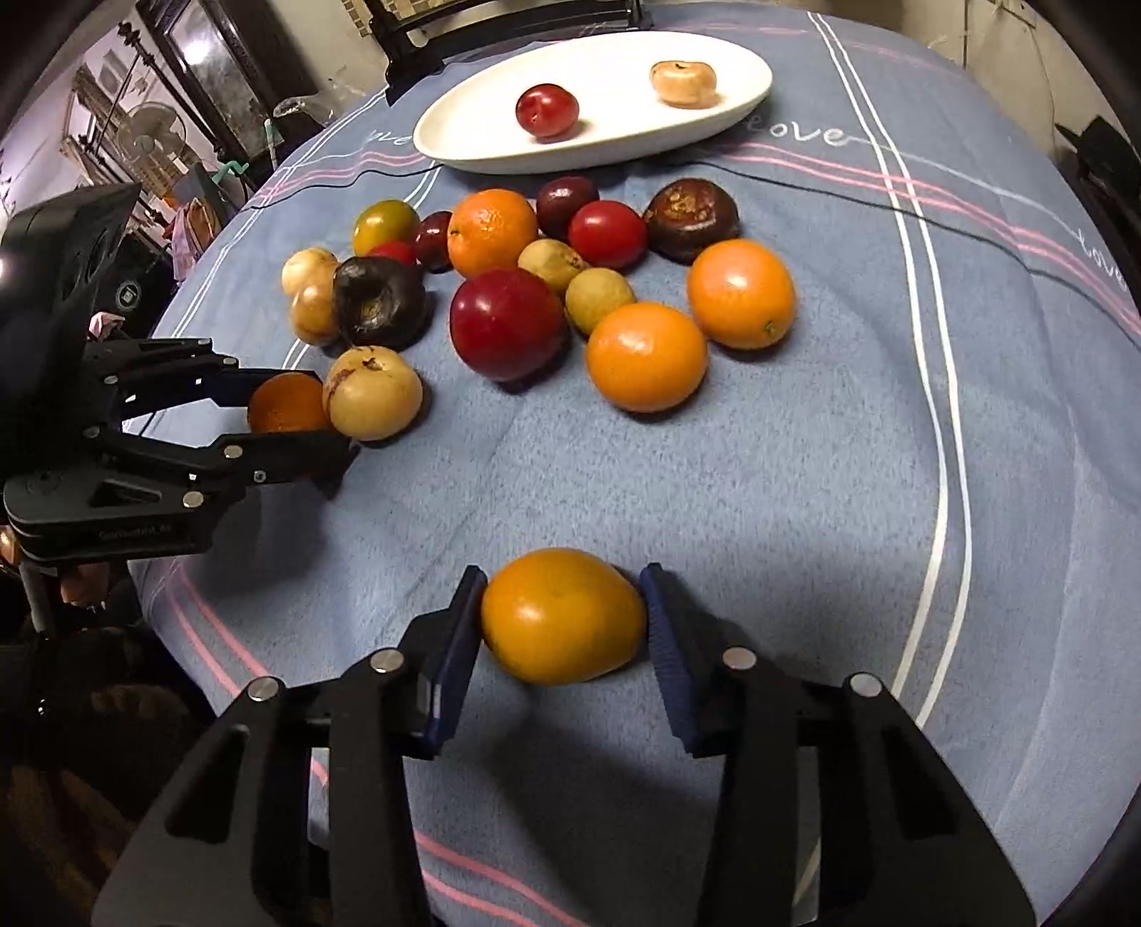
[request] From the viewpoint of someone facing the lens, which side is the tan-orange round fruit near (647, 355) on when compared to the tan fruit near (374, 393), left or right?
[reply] left
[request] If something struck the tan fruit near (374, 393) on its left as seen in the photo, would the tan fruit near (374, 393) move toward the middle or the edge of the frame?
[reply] the middle
